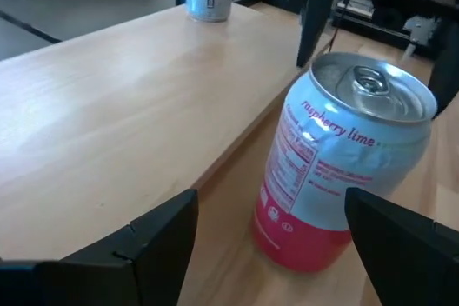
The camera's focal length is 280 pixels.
How far to the side of the end effector does the can at [352, 137] lie? Give it in centimeters. A rough figure will do. Count right as positive.
3
